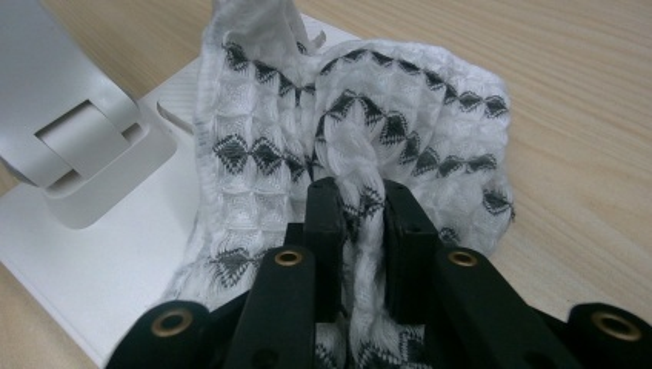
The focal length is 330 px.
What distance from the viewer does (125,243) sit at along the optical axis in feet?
0.417

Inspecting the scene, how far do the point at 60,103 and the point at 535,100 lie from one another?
19.8 centimetres

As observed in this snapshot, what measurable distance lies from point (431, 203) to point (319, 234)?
0.044 metres

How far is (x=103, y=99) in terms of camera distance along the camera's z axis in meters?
0.106

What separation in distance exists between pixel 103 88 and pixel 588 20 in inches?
10.24

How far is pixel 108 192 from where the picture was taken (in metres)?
0.128

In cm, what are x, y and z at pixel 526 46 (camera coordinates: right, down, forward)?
(11.6, -8.0, 19.0)

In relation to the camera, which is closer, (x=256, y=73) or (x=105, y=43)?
(x=256, y=73)

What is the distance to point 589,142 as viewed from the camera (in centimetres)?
15.1

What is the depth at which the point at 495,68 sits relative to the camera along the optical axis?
7.12 inches

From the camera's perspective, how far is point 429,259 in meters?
0.075

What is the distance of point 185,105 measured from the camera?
0.505ft

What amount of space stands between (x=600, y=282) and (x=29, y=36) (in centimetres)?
19.6

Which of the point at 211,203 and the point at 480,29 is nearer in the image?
the point at 211,203

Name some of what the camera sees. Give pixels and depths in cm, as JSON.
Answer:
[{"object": "patterned cloth", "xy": [369, 116], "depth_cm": 10.2}]

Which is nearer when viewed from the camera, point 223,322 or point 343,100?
point 223,322

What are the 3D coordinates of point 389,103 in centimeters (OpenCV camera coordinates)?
(2.1, -2.6, 10.6)

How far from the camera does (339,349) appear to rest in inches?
3.12
